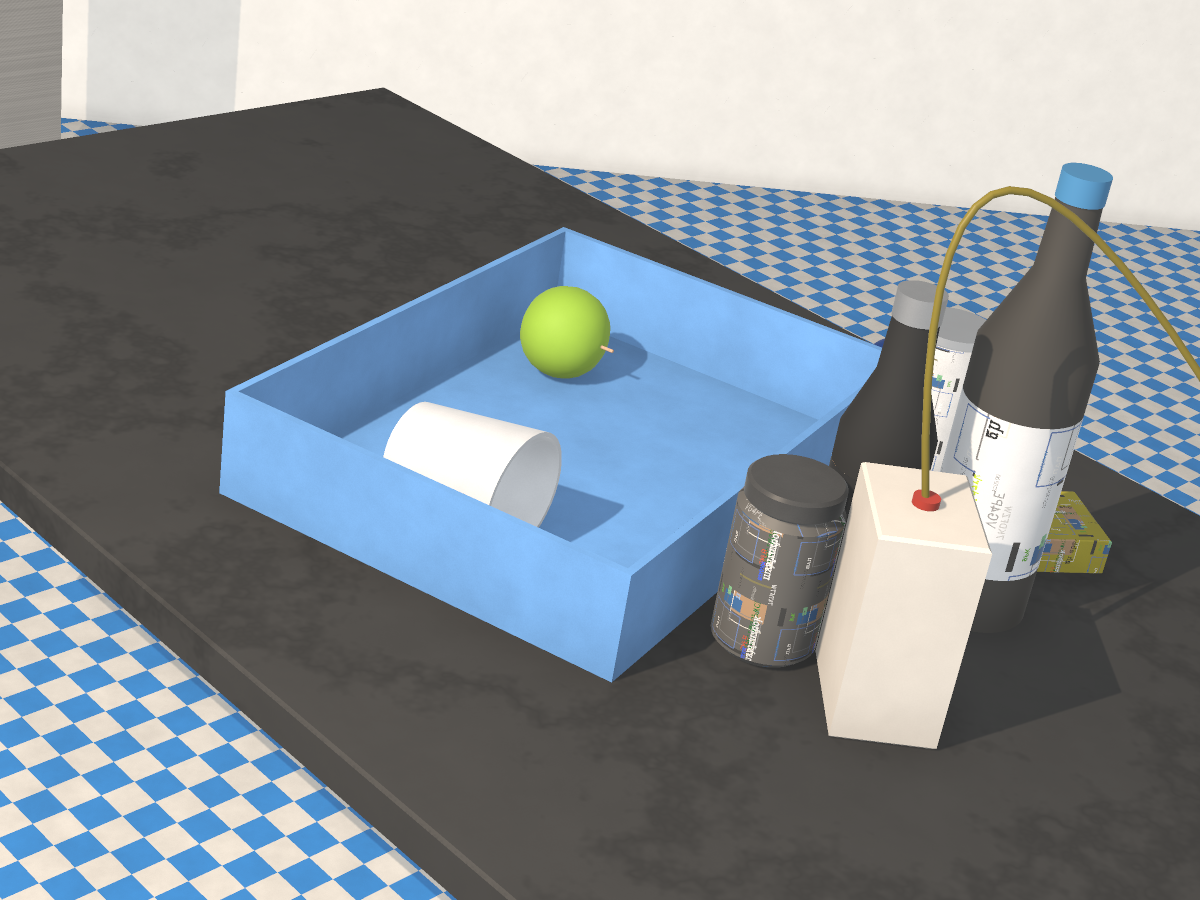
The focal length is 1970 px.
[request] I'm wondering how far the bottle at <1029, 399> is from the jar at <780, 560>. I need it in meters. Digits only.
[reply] 0.182
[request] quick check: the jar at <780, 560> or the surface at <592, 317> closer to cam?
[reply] jar at <780, 560>
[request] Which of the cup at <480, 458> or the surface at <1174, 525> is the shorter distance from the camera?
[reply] cup at <480, 458>
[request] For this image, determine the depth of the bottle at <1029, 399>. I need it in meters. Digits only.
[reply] 1.183
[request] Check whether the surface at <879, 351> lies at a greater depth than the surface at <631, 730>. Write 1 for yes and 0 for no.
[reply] 1
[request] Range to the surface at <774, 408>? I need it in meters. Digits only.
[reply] 1.492
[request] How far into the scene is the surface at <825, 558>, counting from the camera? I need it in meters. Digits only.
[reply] 1.159
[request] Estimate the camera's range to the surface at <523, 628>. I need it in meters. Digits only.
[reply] 1.179
